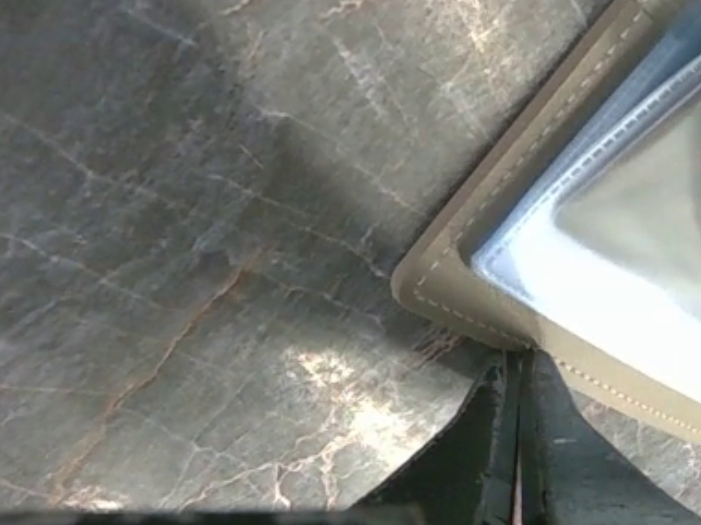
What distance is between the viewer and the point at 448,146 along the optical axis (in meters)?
0.118

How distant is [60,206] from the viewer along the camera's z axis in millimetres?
108

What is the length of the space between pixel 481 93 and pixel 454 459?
52 mm

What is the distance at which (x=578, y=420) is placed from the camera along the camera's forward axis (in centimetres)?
10.5

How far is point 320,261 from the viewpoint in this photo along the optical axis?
0.405ft

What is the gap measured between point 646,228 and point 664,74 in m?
0.026

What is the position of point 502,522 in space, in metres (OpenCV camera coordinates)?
(0.014, 0.024, 0.073)

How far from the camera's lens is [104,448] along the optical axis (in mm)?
132

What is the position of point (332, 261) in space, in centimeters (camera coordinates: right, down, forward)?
(-0.2, 0.0, 12.4)

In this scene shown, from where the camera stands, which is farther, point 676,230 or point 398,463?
point 398,463

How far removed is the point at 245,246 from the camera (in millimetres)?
118

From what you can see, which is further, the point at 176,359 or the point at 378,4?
the point at 176,359

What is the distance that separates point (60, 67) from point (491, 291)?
0.070 m

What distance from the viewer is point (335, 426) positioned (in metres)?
0.144

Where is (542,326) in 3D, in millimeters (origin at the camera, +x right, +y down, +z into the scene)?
(34, 11, 140)

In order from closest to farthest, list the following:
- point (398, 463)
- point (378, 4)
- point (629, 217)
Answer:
point (378, 4), point (629, 217), point (398, 463)

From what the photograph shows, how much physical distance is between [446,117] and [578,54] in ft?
0.071

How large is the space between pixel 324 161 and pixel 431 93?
0.058 feet

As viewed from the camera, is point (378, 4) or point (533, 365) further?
point (533, 365)

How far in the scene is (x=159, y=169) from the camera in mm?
109

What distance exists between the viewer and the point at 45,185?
106 millimetres

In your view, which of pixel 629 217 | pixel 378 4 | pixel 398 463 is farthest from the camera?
pixel 398 463

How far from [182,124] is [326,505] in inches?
3.23
